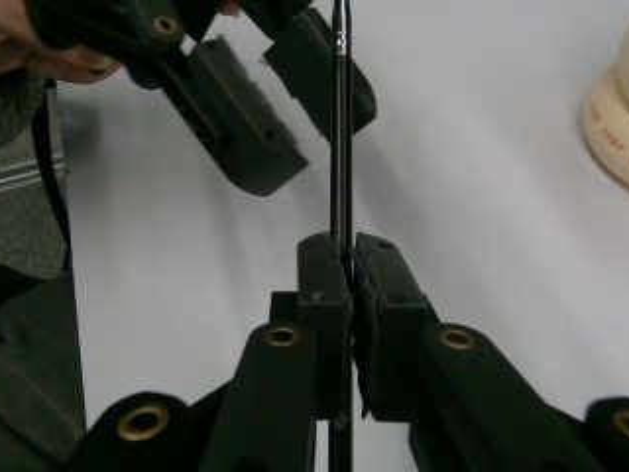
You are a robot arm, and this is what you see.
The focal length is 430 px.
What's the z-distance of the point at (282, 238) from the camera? 21.3 centimetres
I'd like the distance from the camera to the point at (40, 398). 27.1 centimetres
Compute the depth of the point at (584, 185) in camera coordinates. 22.4 centimetres
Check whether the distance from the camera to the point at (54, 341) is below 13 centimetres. nope
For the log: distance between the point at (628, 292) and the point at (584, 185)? 5.9 centimetres
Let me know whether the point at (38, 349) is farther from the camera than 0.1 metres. yep
